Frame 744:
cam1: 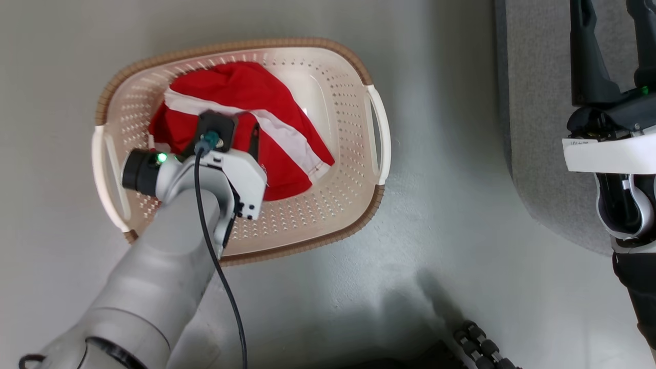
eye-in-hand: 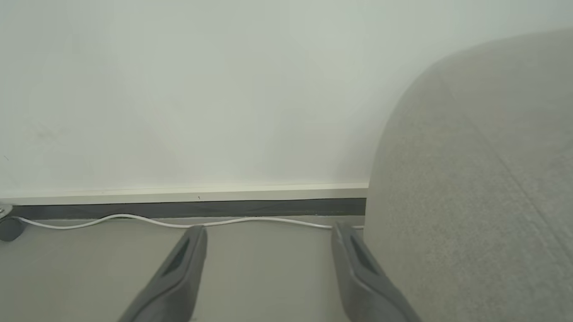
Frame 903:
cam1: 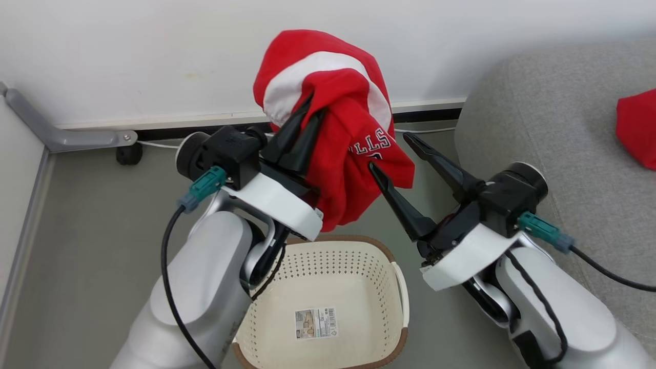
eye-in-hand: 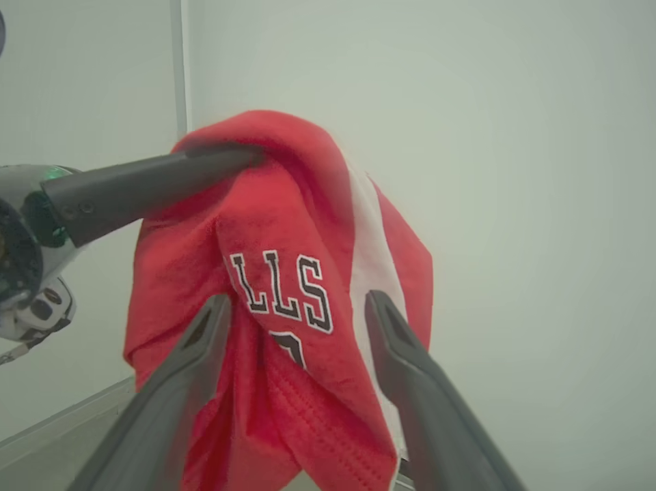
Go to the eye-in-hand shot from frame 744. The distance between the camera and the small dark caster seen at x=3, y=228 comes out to 62 centimetres.
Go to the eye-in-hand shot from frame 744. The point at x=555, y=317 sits 10 centimetres from the camera.
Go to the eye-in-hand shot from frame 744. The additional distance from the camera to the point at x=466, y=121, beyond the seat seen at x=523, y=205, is 7 centimetres.
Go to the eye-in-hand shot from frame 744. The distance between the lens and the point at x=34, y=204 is 65 centimetres.
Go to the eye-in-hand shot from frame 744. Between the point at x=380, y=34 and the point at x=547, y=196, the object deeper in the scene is the point at x=380, y=34.
